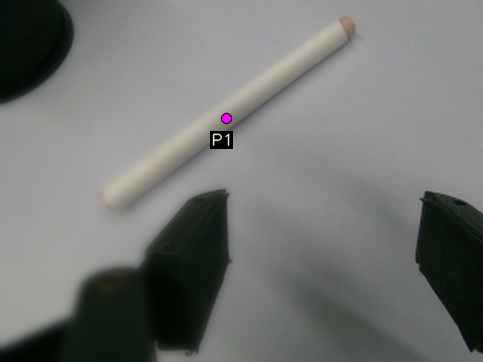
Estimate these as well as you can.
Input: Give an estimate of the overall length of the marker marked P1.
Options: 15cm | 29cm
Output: 15cm
